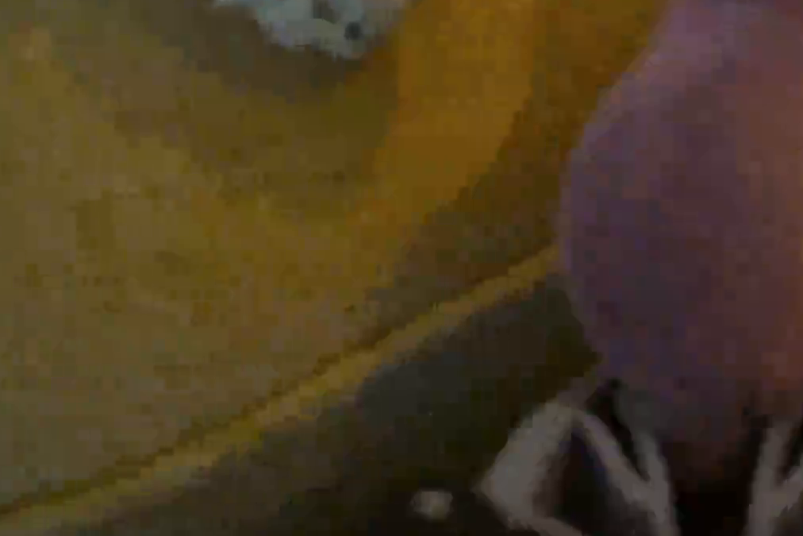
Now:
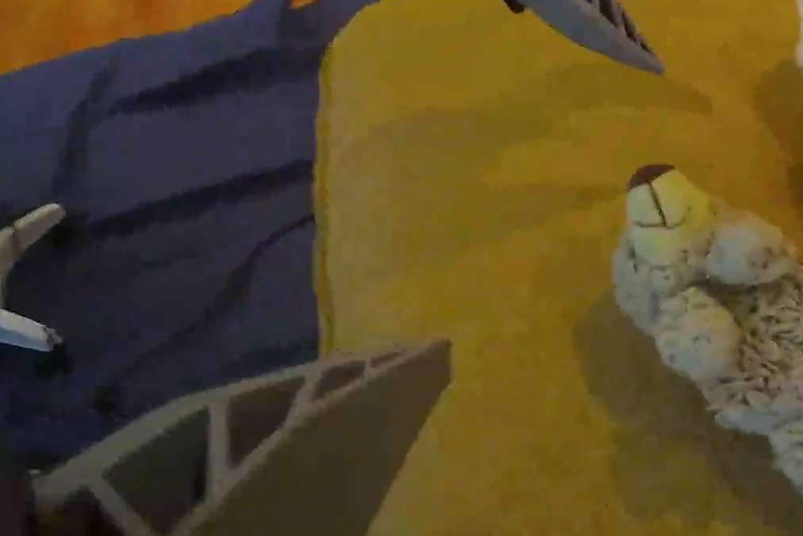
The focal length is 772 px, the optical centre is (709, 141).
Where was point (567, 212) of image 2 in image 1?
out of view
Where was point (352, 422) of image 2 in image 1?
on the gripper
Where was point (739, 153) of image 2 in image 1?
out of view
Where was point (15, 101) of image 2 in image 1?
out of view
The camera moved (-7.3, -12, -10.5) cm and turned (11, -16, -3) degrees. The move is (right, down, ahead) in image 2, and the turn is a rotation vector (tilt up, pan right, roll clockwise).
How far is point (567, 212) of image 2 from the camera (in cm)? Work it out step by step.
In image 1: out of view, so can't triangulate
Depth by eye ≈ 34.5 cm
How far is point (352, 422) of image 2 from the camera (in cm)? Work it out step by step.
In image 1: it moves with the camera, so can't triangulate
Depth by eye ≈ 8.7 cm
